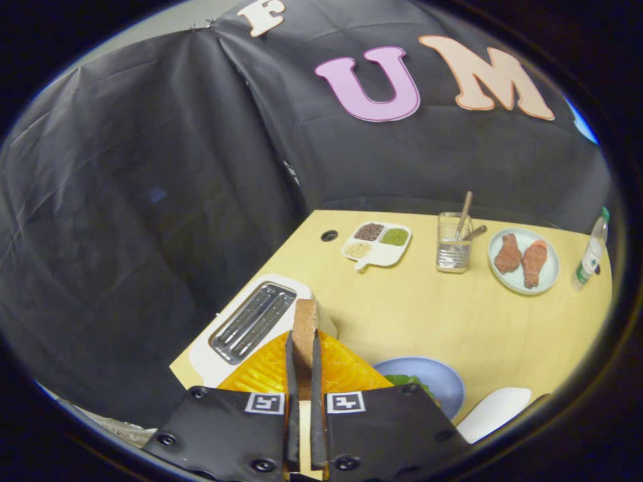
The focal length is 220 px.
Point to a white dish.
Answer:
[495,412]

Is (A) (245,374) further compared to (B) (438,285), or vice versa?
(B) (438,285)

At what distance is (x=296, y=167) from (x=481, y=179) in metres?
0.637

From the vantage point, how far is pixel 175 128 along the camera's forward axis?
499 millimetres

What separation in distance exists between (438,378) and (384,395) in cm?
29.0

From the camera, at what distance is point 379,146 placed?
60.1 cm

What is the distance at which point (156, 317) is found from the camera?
51.1cm

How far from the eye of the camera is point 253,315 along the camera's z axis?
27.7cm

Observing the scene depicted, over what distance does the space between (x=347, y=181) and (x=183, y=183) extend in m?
0.558

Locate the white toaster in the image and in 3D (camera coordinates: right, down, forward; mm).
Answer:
[247, 324], at (-99, 129, 265)

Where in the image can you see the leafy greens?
(408,381)

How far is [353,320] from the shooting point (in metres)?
0.396

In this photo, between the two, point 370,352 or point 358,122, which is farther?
point 358,122

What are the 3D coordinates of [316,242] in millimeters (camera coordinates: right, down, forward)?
(-15, 3, 656)

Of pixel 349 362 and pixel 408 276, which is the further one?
pixel 408 276

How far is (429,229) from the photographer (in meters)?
0.536

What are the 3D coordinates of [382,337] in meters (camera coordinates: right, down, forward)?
(0.112, 0.195, 0.349)

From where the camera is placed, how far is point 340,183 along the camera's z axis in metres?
0.785

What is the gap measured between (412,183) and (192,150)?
2.367 feet

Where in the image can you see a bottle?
(591,251)

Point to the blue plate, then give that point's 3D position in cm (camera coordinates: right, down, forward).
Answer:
[441, 379], at (18.7, 23.4, 22.9)

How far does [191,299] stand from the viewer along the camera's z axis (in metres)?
0.614
